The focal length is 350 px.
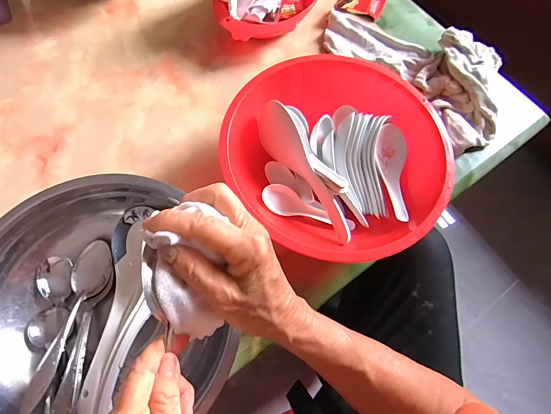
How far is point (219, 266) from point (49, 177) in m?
0.31

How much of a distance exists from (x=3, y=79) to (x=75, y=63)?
9.6cm

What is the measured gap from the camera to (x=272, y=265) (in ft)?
0.81

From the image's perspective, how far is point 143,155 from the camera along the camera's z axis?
0.45 metres

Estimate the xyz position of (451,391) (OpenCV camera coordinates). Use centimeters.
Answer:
(14.9, 15.6, 30.9)

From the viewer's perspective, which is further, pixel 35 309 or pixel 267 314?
pixel 35 309

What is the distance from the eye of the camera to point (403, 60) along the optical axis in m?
0.51

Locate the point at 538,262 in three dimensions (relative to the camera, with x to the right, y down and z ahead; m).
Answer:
(0.779, 0.164, 1.075)

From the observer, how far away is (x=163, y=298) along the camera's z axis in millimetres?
235

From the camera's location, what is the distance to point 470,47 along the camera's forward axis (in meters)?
0.49

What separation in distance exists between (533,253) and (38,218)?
123.1cm

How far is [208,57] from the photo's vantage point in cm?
51.1

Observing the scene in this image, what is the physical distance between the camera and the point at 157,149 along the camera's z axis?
452mm

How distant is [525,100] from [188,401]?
598 millimetres

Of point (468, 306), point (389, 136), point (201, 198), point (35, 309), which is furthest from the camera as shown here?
point (468, 306)

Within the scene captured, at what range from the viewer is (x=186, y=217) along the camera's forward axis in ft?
0.77

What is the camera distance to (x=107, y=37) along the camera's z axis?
51.6 centimetres

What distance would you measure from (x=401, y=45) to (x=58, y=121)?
1.661 feet

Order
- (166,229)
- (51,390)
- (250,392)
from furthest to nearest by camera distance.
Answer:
1. (250,392)
2. (51,390)
3. (166,229)

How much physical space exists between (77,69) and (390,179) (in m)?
0.46

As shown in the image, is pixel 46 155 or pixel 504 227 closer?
pixel 46 155

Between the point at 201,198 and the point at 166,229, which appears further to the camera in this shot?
the point at 201,198

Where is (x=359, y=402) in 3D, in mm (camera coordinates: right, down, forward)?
(70, 163, 301)
